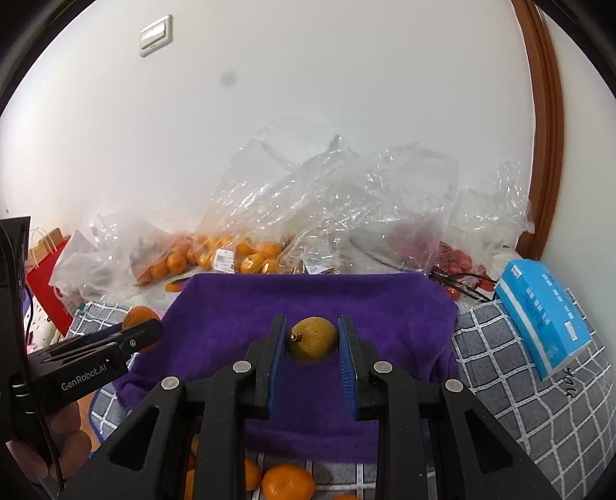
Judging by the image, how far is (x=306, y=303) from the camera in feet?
1.010

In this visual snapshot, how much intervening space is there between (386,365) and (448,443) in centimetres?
3.7

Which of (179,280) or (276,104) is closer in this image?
(276,104)

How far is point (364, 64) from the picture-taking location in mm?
282

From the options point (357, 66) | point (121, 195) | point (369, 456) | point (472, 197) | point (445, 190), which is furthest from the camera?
point (121, 195)

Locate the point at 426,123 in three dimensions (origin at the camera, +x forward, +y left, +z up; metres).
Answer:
(0.325, -0.196, 0.240)

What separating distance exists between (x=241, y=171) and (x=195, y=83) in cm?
22.5

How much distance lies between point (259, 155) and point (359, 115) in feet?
0.599

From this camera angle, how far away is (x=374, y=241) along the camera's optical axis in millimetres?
301

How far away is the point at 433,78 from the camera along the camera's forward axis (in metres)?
0.276

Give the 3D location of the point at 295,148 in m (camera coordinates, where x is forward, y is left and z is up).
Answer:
(0.373, 0.028, 0.194)

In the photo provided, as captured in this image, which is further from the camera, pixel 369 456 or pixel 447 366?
pixel 447 366

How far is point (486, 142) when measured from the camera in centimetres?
31.9

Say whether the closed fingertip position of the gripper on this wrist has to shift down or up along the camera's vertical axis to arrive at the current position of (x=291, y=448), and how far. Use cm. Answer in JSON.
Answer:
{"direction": "down", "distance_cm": 10.9}

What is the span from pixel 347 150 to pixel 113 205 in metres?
0.592

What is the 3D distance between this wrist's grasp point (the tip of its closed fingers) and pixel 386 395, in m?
0.071

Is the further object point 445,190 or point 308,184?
point 308,184

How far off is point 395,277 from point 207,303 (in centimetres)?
25.8

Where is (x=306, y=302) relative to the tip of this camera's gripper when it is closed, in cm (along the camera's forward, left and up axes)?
(18.0, 0.9, -1.6)

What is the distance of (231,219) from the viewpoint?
0.374 metres

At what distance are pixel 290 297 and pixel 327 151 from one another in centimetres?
24.4

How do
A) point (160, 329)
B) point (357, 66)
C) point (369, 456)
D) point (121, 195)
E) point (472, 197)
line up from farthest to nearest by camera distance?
point (121, 195) → point (472, 197) → point (357, 66) → point (160, 329) → point (369, 456)

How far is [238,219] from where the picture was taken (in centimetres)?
37.2

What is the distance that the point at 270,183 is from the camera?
0.355 metres

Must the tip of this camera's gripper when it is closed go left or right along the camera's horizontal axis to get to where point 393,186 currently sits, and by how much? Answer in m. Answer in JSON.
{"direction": "right", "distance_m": 0.074}

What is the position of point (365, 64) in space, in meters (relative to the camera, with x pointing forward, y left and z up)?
(0.282, -0.086, 0.325)

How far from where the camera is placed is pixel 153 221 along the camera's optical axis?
0.469 m
